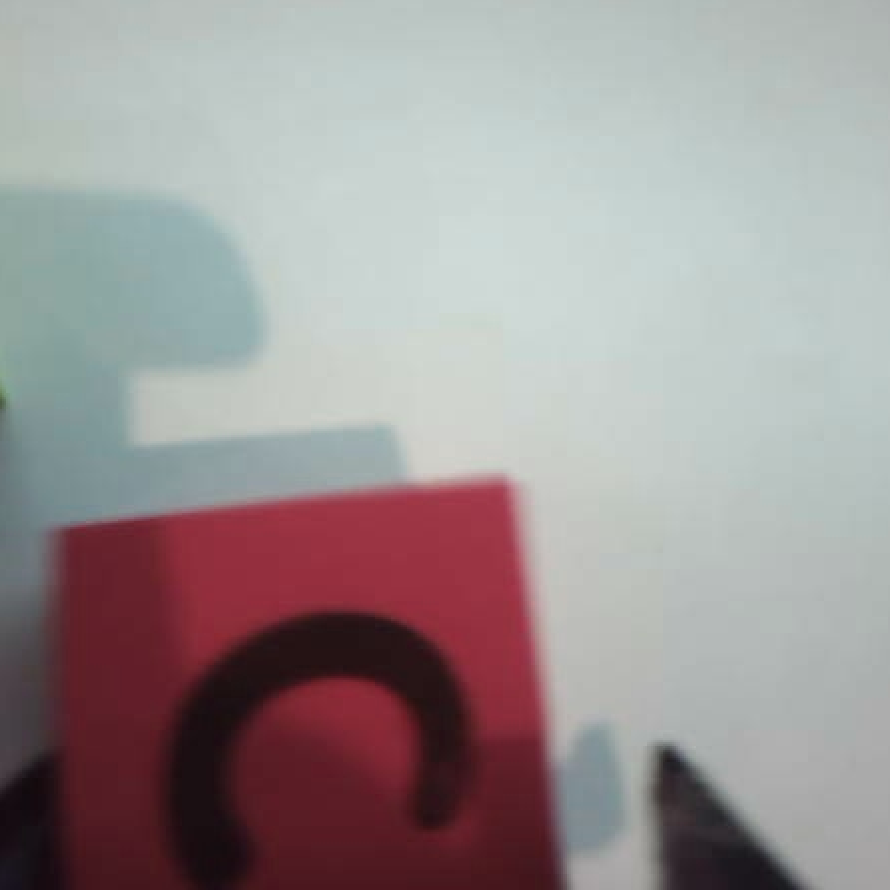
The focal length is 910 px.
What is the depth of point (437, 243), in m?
0.163
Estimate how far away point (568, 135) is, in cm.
17.3
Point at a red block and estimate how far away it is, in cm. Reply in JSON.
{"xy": [303, 700], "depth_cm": 9.2}
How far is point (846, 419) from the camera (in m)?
0.184
